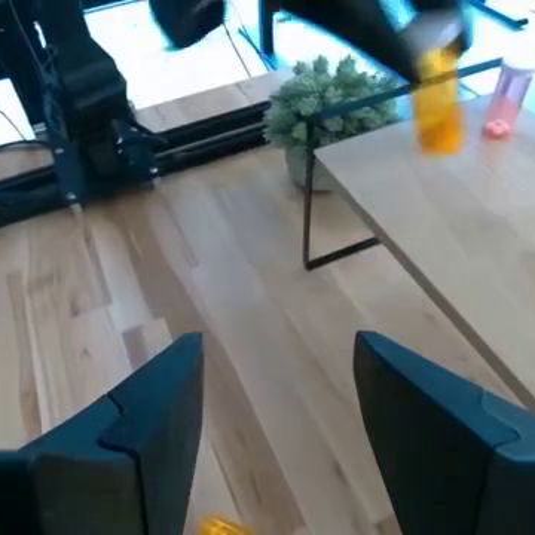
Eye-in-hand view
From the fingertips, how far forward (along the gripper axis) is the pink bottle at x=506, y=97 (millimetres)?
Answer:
roughly 308 mm
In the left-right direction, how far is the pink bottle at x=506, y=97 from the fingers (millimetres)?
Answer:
right: 200 mm
